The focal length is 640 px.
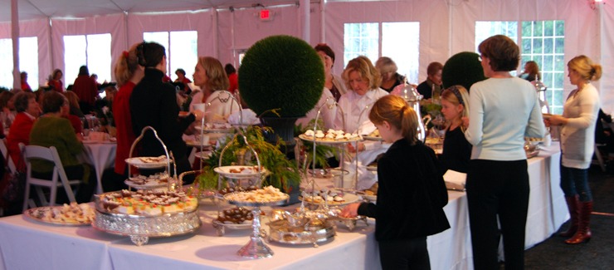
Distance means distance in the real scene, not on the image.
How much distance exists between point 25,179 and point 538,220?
3559 millimetres

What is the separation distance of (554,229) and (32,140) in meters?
3.81

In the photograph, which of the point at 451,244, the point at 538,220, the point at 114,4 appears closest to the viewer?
the point at 451,244

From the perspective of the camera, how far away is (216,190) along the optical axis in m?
2.62

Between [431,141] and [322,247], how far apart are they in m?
2.12

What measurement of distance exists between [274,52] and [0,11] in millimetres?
14333

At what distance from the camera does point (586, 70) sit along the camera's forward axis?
421cm

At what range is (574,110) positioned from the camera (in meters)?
4.27

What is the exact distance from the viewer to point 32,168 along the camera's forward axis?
14.9 feet

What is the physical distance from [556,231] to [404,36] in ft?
21.7

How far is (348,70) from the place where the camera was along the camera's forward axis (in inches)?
153

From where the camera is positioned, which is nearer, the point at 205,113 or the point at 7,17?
the point at 205,113

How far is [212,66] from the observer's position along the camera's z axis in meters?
4.17

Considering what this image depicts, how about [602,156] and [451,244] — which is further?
[602,156]

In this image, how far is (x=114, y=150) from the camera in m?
4.96

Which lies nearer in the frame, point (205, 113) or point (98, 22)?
point (205, 113)

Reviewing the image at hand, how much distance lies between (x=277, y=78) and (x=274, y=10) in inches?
379

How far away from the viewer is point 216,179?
2.51 metres

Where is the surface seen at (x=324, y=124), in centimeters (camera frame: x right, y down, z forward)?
(10, -6, 360)

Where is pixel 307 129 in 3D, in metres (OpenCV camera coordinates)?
(0.00, -0.03, 3.19)

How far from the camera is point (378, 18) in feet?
36.1

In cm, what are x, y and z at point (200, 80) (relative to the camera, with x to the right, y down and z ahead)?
(-70, -36, 420)

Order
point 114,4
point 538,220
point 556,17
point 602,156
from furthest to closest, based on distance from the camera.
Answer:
1. point 114,4
2. point 556,17
3. point 602,156
4. point 538,220
